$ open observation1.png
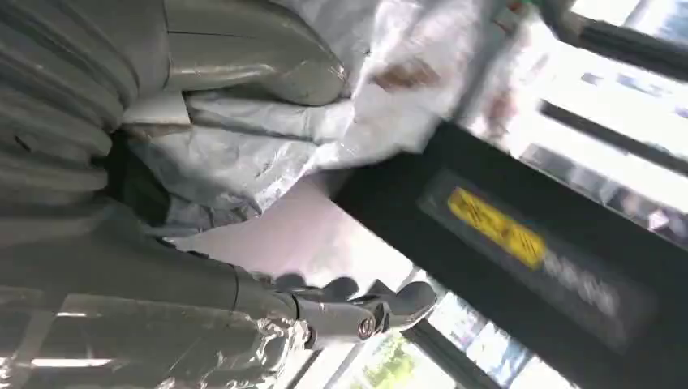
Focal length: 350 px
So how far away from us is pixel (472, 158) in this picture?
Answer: 34.5 cm
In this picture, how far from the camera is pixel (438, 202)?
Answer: 35.1 cm
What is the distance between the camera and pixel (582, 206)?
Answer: 29.7 cm
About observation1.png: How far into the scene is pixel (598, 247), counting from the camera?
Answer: 28.6 cm
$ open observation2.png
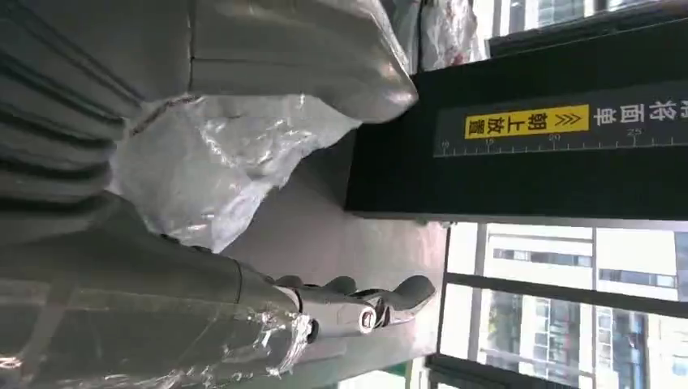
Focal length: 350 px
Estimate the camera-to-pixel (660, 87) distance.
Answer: 23.4 cm
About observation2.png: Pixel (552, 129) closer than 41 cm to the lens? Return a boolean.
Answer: true
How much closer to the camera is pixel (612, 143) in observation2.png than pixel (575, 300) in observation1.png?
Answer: 4.5 cm
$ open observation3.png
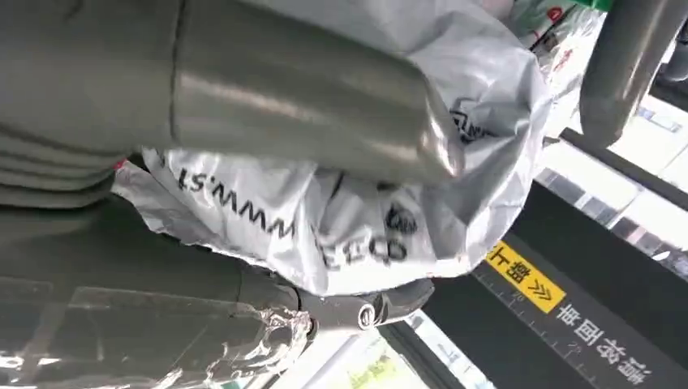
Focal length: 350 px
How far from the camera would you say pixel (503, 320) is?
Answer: 26.5 cm
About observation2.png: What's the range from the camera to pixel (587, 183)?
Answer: 24.4 cm
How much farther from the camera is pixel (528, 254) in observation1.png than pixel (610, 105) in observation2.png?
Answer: 6.0 cm
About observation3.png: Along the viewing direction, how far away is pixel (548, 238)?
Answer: 26.7 cm
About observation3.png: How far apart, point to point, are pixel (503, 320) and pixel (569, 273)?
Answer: 5.9 cm
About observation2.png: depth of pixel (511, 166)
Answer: 27.5 cm
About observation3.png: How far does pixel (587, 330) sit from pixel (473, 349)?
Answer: 7.9 cm
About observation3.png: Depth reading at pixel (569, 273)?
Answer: 25.5 cm
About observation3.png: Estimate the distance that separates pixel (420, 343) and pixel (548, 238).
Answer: 201.9 cm
